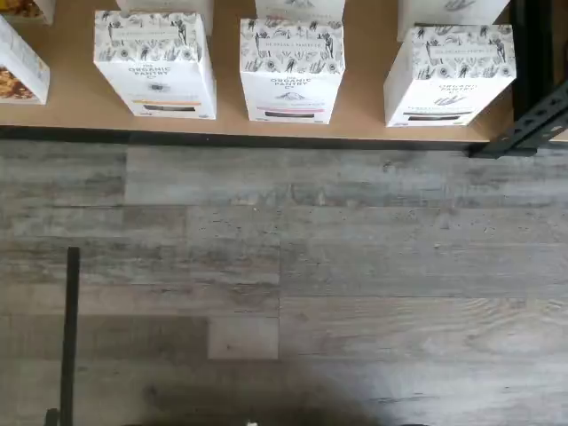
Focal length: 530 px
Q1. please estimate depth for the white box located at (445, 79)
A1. I'd say 0.626m.

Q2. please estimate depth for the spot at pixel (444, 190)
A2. I'd say 0.863m.

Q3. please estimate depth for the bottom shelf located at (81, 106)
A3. I'd say 0.798m.

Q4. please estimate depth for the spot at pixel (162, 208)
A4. I'd say 0.849m.

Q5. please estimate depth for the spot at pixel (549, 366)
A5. I'd say 0.826m.

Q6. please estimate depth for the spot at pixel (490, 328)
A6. I'd say 0.830m.

